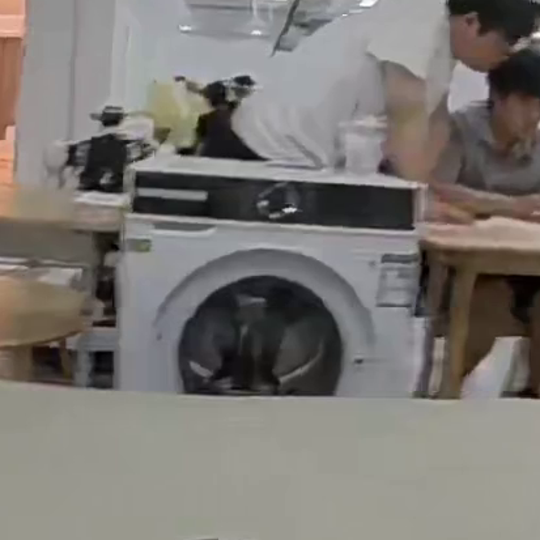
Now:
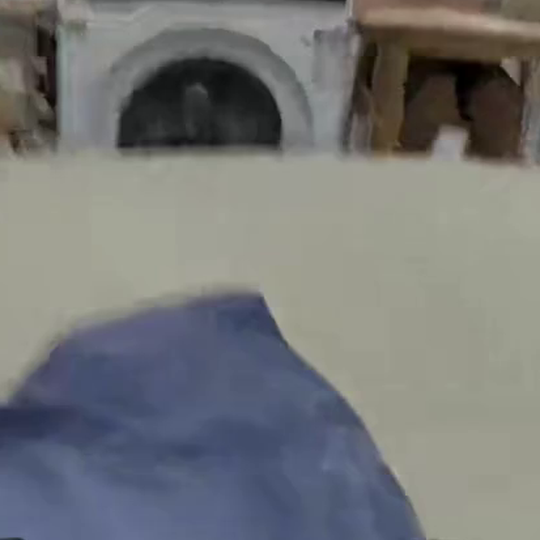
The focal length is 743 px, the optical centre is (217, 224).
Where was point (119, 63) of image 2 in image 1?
[183, 282]
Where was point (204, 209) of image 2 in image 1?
[288, 475]
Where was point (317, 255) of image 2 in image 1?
[410, 536]
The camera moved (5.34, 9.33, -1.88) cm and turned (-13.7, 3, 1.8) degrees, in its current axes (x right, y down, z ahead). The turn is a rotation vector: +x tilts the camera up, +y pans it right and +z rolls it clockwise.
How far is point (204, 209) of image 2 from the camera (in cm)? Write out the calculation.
Match in image 1: (288, 475)
Lens distortion: too large to triangulate
Depth by eye ≈ 82.5 cm
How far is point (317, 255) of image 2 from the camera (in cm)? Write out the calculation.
Match in image 1: (410, 536)
Lens distortion: too large to triangulate
Depth by eye ≈ 71.4 cm
